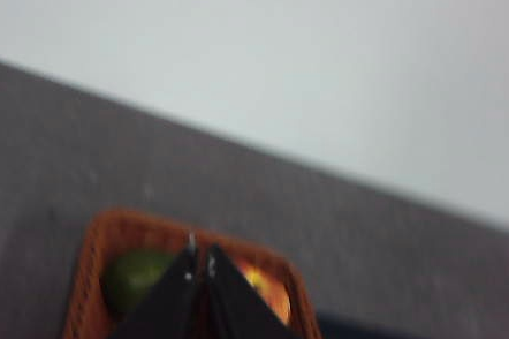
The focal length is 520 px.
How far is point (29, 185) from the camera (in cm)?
55.1
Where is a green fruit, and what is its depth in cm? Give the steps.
Pixel: (128, 278)
Edge pixels: (107, 304), (153, 249)
Span in pixels = sqrt((153 - 107)^2 + (304 - 249)^2) = 72 px
Real span ≈ 5.9 cm
Depth = focal length * real span / span in pixels = 520 * 5.9 / 72 = 42.6 cm
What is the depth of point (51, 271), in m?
0.463
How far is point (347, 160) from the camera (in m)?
0.846
